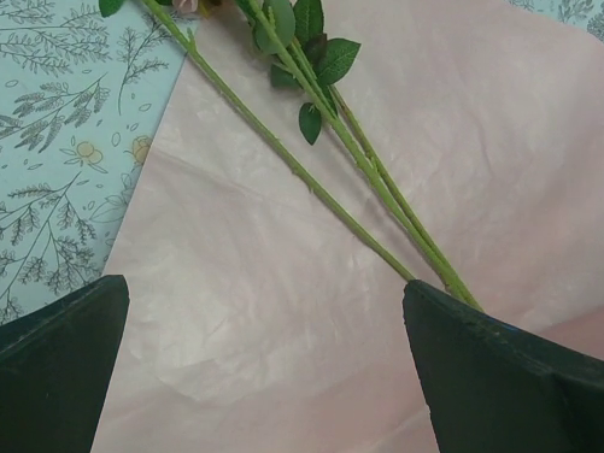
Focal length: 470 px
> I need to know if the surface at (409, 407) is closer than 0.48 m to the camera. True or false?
True
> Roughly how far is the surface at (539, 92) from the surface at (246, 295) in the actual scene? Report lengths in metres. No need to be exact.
Roughly 0.35 m in a straight line.
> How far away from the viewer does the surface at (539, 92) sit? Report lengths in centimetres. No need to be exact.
Roughly 47 cm from the viewpoint.
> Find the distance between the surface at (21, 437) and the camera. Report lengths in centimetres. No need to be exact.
About 8 cm from the camera.
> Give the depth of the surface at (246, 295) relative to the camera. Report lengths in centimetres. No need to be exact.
34 cm.
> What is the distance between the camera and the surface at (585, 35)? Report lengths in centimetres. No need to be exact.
Its depth is about 51 cm.
